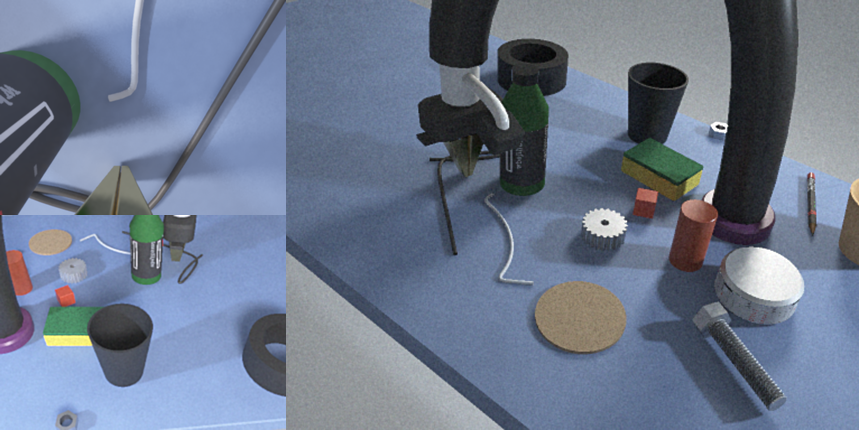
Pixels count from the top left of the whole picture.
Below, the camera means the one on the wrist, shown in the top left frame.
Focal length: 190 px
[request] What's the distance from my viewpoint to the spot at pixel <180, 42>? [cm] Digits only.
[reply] 10.0
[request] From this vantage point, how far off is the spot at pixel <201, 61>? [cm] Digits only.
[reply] 10.4
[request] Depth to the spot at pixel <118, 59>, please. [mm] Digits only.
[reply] 102
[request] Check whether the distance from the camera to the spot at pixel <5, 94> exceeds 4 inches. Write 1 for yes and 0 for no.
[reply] 0
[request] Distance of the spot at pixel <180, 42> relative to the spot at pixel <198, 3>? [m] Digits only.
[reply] 0.019
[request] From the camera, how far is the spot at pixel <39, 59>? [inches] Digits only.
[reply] 3.7
